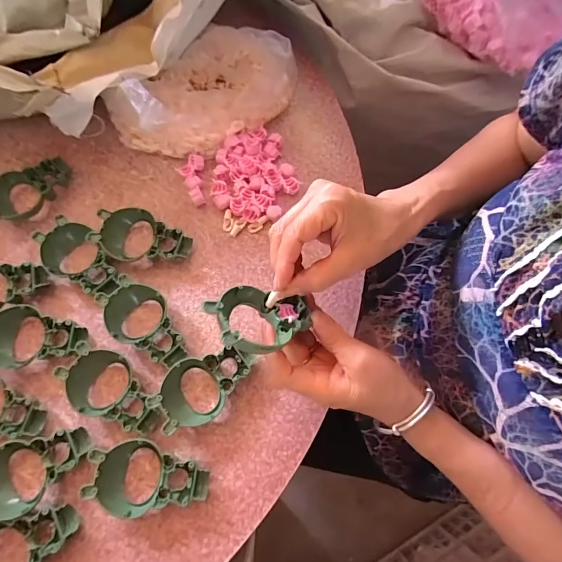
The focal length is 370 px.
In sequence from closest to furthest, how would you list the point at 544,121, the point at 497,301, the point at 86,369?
the point at 497,301, the point at 544,121, the point at 86,369

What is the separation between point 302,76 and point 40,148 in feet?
1.147

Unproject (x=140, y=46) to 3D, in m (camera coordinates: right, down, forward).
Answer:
(-0.157, -0.261, 0.415)

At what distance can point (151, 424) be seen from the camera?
13.55 inches

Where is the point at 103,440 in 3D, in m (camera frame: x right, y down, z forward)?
(-0.168, 0.151, 0.351)

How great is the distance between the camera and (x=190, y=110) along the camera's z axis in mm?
454

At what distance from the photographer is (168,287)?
40.1 cm

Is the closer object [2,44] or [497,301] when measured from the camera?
[497,301]

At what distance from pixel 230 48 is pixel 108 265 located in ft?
1.029

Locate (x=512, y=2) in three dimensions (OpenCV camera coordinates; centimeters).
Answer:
(25.9, -31.2, 41.6)

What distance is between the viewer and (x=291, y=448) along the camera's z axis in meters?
0.348

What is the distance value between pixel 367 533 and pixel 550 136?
1051 millimetres

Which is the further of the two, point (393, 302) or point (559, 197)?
point (393, 302)

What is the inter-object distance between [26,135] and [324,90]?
1.262ft

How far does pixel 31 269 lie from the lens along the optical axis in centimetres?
38.7

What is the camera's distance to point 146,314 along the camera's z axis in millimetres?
390

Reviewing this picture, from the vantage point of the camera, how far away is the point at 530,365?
25.3 cm

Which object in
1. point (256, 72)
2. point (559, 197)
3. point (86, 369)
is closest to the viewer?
point (559, 197)

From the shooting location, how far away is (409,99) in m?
0.482

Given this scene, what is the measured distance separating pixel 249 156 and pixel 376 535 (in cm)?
103.7

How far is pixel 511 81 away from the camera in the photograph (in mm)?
478

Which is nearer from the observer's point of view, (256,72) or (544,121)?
(544,121)

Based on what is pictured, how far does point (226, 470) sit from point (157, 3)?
0.488m
